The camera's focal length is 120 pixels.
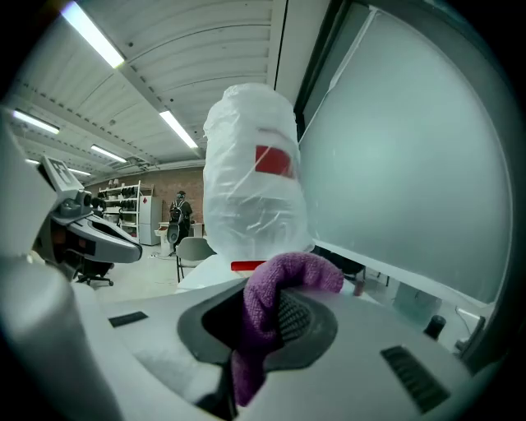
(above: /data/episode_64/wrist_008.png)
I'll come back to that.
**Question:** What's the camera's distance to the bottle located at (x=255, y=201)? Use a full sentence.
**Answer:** The distance between the lens and the bottle located at (x=255, y=201) is 0.21 metres.

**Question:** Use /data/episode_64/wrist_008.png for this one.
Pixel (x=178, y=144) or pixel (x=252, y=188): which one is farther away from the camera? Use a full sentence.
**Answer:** Between pixel (x=178, y=144) and pixel (x=252, y=188), the greater distance from the camera belongs to pixel (x=178, y=144).

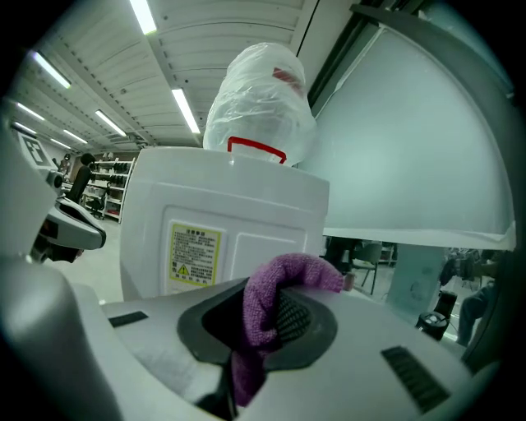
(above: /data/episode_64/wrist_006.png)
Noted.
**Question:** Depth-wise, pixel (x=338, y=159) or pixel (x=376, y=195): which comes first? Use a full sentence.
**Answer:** Measured from the camera, the closer of pixel (x=338, y=159) and pixel (x=376, y=195) is pixel (x=376, y=195).

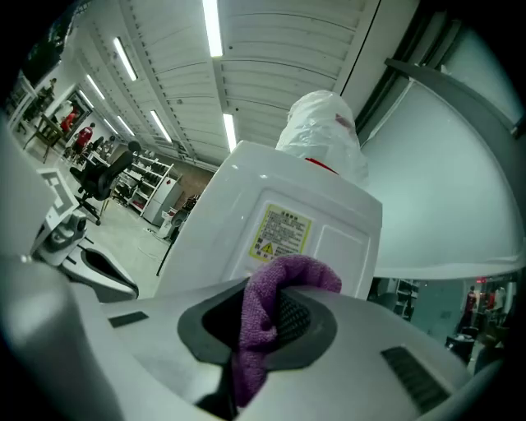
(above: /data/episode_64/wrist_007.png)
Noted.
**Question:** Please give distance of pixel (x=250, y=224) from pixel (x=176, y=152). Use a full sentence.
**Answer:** Measured point to point, pixel (x=250, y=224) and pixel (x=176, y=152) are 5.21 metres apart.

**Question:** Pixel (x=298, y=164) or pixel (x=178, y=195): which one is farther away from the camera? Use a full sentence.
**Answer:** When pixel (x=298, y=164) and pixel (x=178, y=195) are compared by camera distance, the farther is pixel (x=178, y=195).

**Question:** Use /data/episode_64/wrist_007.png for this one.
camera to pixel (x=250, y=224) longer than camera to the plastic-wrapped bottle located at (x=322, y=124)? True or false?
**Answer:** False.

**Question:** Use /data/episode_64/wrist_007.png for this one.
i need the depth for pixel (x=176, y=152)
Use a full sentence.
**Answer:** Seen from the camera, pixel (x=176, y=152) lies at a depth of 3.67 metres.

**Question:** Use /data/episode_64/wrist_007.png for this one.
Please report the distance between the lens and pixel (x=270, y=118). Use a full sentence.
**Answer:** The distance from the camera to pixel (x=270, y=118) is 1.93 metres.

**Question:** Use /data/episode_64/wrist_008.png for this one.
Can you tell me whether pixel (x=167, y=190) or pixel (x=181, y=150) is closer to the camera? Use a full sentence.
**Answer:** Out of pixel (x=167, y=190) and pixel (x=181, y=150), closest to the camera is pixel (x=181, y=150).

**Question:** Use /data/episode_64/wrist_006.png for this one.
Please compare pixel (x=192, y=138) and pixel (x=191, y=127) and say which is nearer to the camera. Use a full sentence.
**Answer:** Between pixel (x=192, y=138) and pixel (x=191, y=127), the one closer to the camera is pixel (x=191, y=127).

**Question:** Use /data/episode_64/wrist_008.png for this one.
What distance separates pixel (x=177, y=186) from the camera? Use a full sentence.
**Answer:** Pixel (x=177, y=186) lies at roughly 3.36 metres from the camera.

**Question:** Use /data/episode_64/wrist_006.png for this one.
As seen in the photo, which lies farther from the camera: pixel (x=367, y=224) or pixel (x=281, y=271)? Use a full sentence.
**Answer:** Seen from the camera, of pixel (x=367, y=224) and pixel (x=281, y=271) the further one is pixel (x=367, y=224).

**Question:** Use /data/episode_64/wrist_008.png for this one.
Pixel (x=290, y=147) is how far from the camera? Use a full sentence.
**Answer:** The z-distance from the camera to pixel (x=290, y=147) is 0.23 metres.

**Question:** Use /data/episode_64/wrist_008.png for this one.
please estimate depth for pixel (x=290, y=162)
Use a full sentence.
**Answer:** The camera is separated from pixel (x=290, y=162) by 0.23 metres.

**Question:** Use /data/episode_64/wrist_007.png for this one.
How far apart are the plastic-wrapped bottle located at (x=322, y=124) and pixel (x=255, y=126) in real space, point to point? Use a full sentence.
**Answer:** The 3D distance between the plastic-wrapped bottle located at (x=322, y=124) and pixel (x=255, y=126) comes to 2.53 metres.

